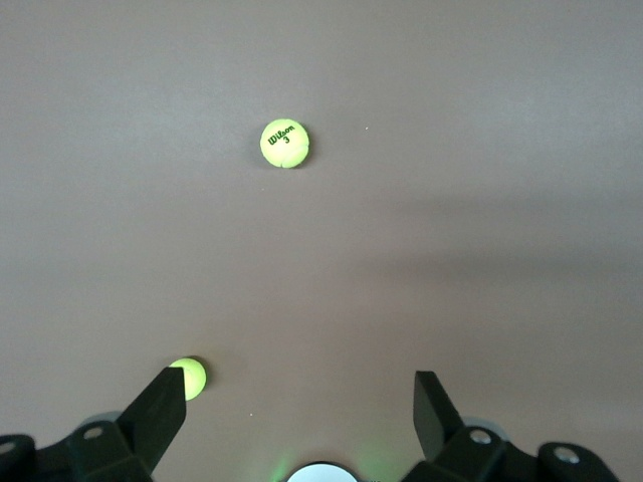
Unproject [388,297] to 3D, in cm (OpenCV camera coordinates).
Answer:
(10.5, 8.6, 64.1)

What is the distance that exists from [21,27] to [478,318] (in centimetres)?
82.5

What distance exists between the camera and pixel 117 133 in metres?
0.591

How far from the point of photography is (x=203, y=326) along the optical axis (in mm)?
659

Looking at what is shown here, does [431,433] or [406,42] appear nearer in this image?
[431,433]

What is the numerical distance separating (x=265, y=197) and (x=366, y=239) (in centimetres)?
17.1

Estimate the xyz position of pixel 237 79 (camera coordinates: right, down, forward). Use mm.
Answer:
(-128, -244, 571)

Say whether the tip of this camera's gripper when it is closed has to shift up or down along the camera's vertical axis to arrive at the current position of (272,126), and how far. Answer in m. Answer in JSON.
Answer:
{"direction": "up", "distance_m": 0.228}

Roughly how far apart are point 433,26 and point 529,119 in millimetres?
198

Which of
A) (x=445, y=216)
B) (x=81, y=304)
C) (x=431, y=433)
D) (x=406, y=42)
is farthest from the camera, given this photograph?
(x=81, y=304)

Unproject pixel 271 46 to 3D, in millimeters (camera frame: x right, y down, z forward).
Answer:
(-76, -287, 560)

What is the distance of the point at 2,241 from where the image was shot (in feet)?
2.071

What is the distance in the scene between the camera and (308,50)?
1.839ft

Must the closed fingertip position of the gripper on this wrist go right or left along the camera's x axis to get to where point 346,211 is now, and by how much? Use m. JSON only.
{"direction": "right", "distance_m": 0.044}

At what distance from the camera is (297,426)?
0.698m

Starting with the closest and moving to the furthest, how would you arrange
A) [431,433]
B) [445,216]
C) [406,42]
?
1. [431,433]
2. [406,42]
3. [445,216]

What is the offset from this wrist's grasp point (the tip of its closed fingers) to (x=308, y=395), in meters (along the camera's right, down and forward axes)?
(-0.017, 0.201, 0.519)

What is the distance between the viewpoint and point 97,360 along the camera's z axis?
677mm

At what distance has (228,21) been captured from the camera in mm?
553

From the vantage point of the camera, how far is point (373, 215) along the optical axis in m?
0.612

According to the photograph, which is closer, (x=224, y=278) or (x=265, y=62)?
(x=265, y=62)

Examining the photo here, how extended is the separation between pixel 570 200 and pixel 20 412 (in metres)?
1.011

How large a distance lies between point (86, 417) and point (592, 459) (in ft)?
2.695

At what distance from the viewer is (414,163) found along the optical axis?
593 mm

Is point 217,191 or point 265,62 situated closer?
point 265,62

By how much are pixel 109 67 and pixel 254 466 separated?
0.716m

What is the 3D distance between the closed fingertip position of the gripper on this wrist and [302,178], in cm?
46.8
